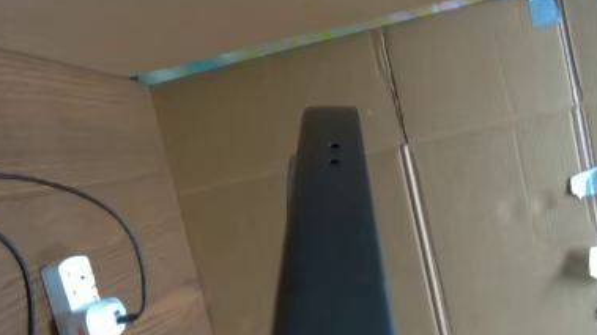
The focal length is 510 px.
depth to the spot at (x=210, y=183) - 0.98 m
camera-to-spot at (x=468, y=27) distance - 0.89 m
point-to-point distance the spot at (x=161, y=142)–the spot at (x=537, y=107) - 0.69 m
